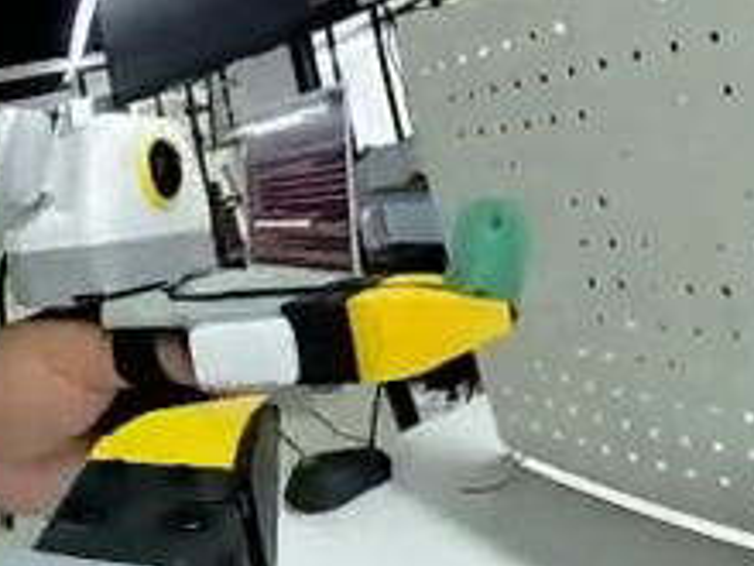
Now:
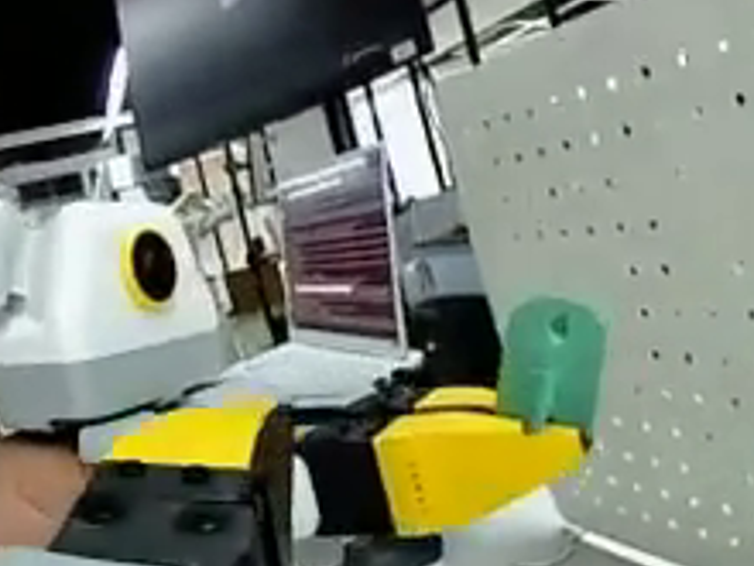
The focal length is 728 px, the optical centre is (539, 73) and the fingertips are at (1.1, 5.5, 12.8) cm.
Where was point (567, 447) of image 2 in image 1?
[496, 319]
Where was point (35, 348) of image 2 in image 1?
[64, 234]
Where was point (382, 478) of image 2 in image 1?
[351, 330]
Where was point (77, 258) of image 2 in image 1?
[103, 157]
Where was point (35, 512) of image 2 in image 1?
[66, 383]
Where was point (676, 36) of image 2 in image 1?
out of view
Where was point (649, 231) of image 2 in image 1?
[602, 166]
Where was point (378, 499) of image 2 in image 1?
[347, 345]
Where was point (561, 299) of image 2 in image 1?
[499, 202]
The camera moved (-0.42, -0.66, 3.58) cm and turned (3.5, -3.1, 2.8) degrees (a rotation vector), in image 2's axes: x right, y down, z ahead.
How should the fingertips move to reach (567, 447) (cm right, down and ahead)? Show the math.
Same point in image 1: (496, 319)
Lens distortion: too large to triangulate
Depth ≈ 15.6 cm
Right of the camera ≈ 0.7 cm
Down from the camera ≈ 8.9 cm
From the fingertips = (right, down, depth) − fingertips = (0.7, 8.9, 15.6) − (1.1, 5.5, 12.8) = (-0.4, 3.4, 2.8) cm
Would the fingertips close on that exact spot? no
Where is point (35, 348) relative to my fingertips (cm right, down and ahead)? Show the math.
Same point in image 1: (64, 234)
Lens distortion: too large to triangulate
Depth ≈ 15.5 cm
Right of the camera ≈ -13.9 cm
Down from the camera ≈ 7.6 cm
From the fingertips = (right, down, depth) − fingertips = (-13.9, 7.6, 15.5) − (1.1, 5.5, 12.8) = (-15.0, 2.1, 2.7) cm
Would the fingertips close on that exact spot? no
